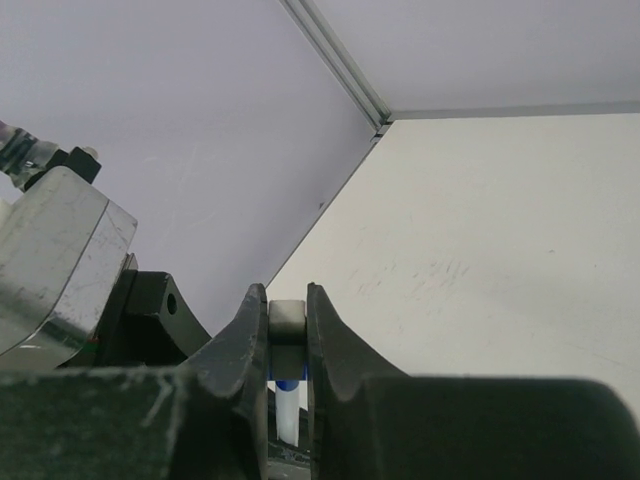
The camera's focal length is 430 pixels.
**Question:** Identify whichever of the spot at pixel column 432, row 196 and the spot at pixel column 200, row 146 lies farther from the camera.
**Answer:** the spot at pixel column 200, row 146

**Question:** Measure the straight-line distance from the spot at pixel column 432, row 196 to the spot at pixel column 29, row 89. In centimetres, please. Round it. Spell it out.
**Answer:** fifty-one centimetres

**Question:** Give me the depth of the spot at pixel column 484, row 27. In centimetres, please. Round it. Spell it out.
**Answer:** fifty centimetres

**Question:** Is the spot at pixel column 462, row 100 or is the spot at pixel column 262, row 270 the farther one from the camera?
**Answer:** the spot at pixel column 262, row 270

**Question:** camera distance: the spot at pixel column 179, row 273 less than the spot at pixel column 29, row 89?
**Answer:** no

**Question:** What is the direct line distance between the spot at pixel column 484, row 27 and the spot at pixel column 262, row 270? In centimetres, please. Round it. Spell it out.
**Answer:** forty-eight centimetres

**Question:** How far are the spot at pixel column 462, row 100 and the spot at pixel column 200, row 146 from each other? In centimetres, please. Round it. Spell it out.
**Answer:** thirty-nine centimetres

